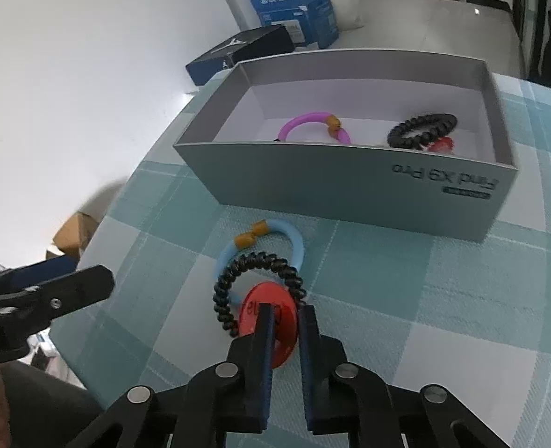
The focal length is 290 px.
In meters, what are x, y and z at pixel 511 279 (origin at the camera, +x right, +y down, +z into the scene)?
(0.126, 0.028, 0.114)

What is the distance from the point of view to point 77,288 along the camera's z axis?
11.8 cm

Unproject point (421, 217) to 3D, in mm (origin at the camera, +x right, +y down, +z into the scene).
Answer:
(75, -4, 136)

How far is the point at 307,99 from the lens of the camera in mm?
212

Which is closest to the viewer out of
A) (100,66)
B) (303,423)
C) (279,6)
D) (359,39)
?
(303,423)

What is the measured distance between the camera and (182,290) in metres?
0.184

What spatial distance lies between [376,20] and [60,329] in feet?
6.031

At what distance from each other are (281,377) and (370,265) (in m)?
0.077

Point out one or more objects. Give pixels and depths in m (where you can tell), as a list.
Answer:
- blue ring (266, 248)
- grey box (345, 190): 0.142 m
- red disc (254, 302)

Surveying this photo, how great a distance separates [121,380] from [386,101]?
27.4cm

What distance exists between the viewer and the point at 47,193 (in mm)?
705

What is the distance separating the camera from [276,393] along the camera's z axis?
0.426ft

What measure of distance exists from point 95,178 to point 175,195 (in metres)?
0.809

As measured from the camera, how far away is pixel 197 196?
0.743ft

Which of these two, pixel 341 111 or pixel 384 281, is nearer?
pixel 384 281

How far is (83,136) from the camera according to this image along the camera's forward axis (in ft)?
2.482

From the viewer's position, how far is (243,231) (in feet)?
0.631

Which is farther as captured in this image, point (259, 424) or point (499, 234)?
point (499, 234)
